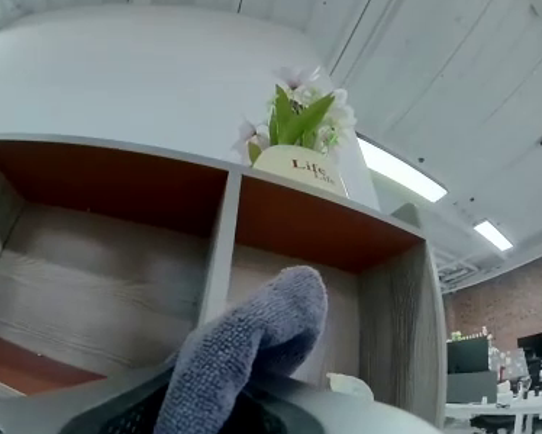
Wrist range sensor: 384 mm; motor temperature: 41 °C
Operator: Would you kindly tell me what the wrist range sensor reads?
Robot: The wrist range sensor reads 384 mm.
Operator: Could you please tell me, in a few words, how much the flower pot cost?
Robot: Sorry, the photo can't tell.
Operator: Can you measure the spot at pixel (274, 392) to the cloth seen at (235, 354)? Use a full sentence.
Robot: The distance from the spot at pixel (274, 392) to the cloth seen at (235, 354) is 0.9 in.
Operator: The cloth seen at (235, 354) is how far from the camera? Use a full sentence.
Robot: The distance between the lens and the cloth seen at (235, 354) is 2.2 in.
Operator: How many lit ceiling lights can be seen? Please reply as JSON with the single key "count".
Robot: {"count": 2}
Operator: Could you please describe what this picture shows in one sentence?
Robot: A gripper holds a blue-grey cloth in front of an open shelf unit with white flowers in a pot on top, in a room with a white ceiling and a brick wall in the background.
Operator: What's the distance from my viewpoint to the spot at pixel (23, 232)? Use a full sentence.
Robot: The estimated depth of the spot at pixel (23, 232) from the camera is 7.3 in.
